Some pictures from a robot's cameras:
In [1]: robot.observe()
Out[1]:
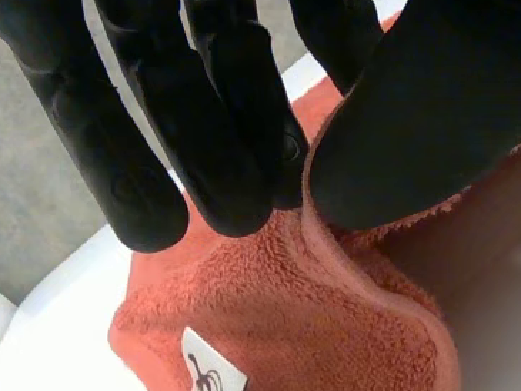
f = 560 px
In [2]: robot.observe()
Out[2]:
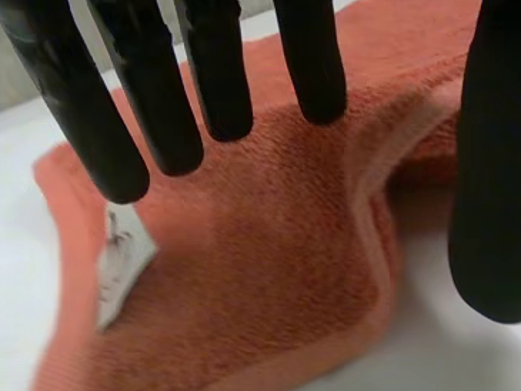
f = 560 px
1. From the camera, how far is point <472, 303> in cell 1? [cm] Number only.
15.9
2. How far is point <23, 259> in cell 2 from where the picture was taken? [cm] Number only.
26.5
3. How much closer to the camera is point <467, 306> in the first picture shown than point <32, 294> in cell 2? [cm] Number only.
6.8
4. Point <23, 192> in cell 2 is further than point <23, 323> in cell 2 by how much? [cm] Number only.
14.8
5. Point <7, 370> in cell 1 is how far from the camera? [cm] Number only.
49.1
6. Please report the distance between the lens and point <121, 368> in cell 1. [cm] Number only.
31.2
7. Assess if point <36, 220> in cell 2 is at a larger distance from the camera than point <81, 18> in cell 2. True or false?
False
